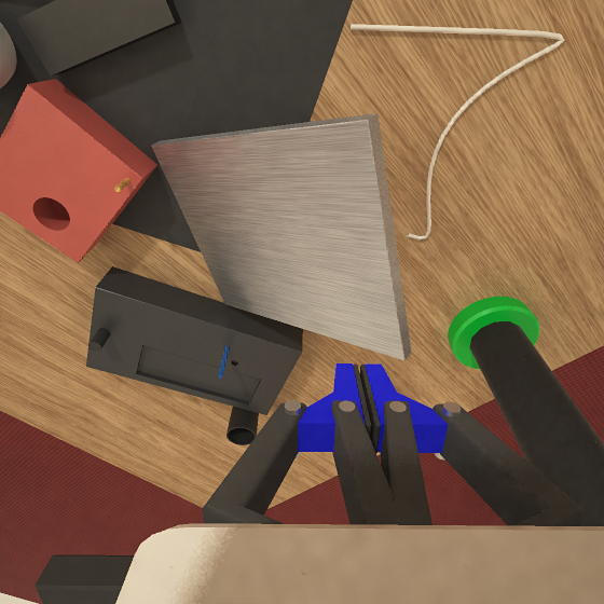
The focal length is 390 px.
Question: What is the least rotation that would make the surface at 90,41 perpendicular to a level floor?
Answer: approximately 90 degrees

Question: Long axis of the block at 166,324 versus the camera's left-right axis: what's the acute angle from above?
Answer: approximately 22 degrees

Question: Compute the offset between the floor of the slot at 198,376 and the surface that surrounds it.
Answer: approximately 0.5 centimeters

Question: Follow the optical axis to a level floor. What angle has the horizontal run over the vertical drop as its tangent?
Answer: approximately 35 degrees

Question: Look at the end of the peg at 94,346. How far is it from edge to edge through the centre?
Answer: approximately 1.2 centimeters

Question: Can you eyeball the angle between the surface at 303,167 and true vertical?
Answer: approximately 52 degrees

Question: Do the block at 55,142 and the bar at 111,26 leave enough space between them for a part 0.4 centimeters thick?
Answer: yes

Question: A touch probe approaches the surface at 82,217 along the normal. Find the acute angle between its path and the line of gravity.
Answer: approximately 0 degrees

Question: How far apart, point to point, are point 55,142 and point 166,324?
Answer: approximately 17.6 centimeters

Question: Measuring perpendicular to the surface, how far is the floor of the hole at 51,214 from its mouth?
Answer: approximately 2.7 centimeters

